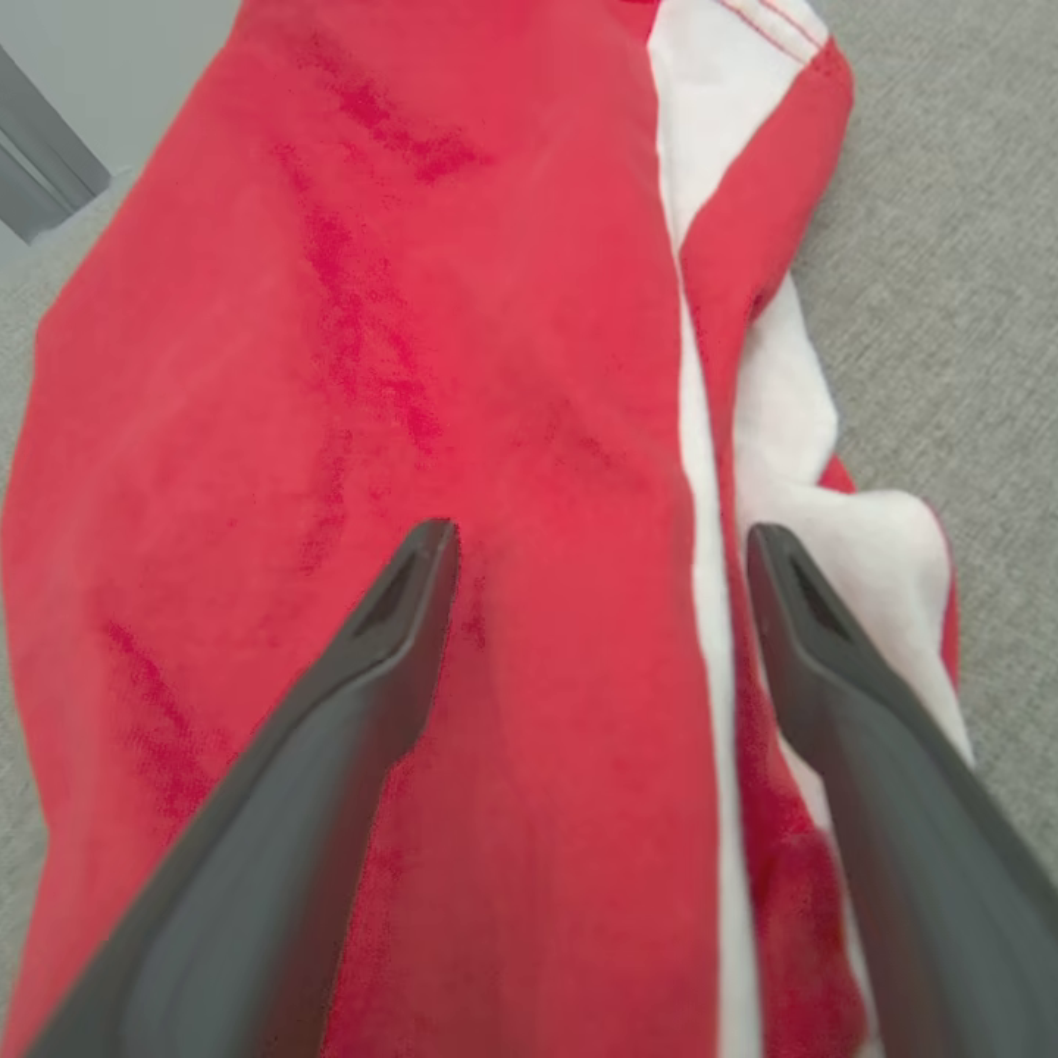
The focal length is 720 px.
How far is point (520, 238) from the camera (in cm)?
13.1
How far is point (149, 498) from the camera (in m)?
0.113
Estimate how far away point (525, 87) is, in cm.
15.0
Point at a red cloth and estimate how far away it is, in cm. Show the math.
Position in the image: (344, 369)
Edges: (0, 529), (944, 529)
Size in pixels = 944 - 0 = 944 px
True size ≈ 15.8 cm
Depth = focal length * true size / size in pixels = 720 * 15.8 / 944 = 12.1 cm
